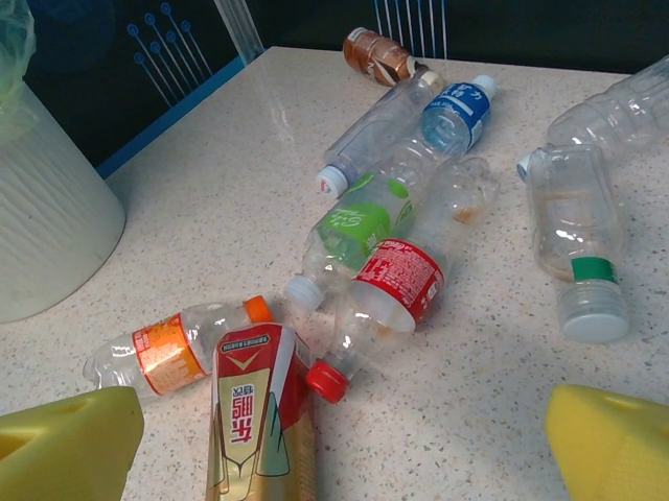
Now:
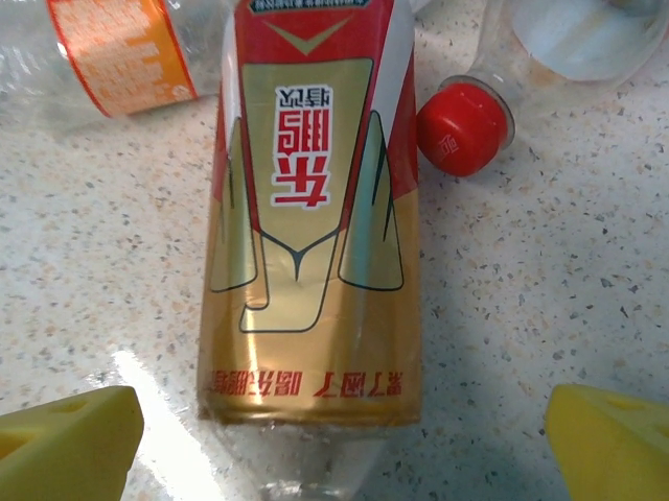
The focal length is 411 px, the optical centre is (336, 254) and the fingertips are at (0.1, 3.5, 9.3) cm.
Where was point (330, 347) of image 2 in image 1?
out of view
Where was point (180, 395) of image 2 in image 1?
out of view
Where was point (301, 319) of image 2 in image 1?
[241, 495]
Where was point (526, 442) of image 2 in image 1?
out of view
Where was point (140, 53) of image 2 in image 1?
[177, 365]
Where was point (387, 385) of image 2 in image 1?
out of view
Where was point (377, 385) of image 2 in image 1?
out of view
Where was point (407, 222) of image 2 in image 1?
[291, 440]
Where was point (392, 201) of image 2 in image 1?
[282, 432]
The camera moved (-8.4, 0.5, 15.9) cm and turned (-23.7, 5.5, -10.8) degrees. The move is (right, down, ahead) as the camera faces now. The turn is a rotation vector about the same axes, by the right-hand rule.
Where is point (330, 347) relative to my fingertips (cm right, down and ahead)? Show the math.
Same point in image 1: out of view, so can't triangulate
Depth by eye ≈ 9.6 cm
Right of the camera = (x - centre x) · depth / focal length = (330 - 336) · 9.6 / 411 = -0.1 cm
Down from the camera = (y - centre y) · depth / focal length = (347 - 254) · 9.6 / 411 = 2.2 cm
Offset = (right, down, depth) - fingertips = (-0.1, 2.2, 9.6) - (0.1, 3.5, 9.3) = (-0.2, -1.3, 0.3) cm
If I closed now, would that point be between the fingertips? maybe
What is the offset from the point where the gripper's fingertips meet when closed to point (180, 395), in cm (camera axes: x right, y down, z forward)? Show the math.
Same point in image 1: out of view, so can't triangulate
Depth by eye ≈ 15.8 cm
Right of the camera = (x - centre x) · depth / focal length = (180 - 336) · 15.8 / 411 = -6.0 cm
Down from the camera = (y - centre y) · depth / focal length = (395 - 254) · 15.8 / 411 = 5.4 cm
Offset = (right, down, depth) - fingertips = (-6.0, 5.4, 15.8) - (0.1, 3.5, 9.3) = (-6.1, 1.9, 6.5) cm
If I closed now, would that point be between the fingertips? no
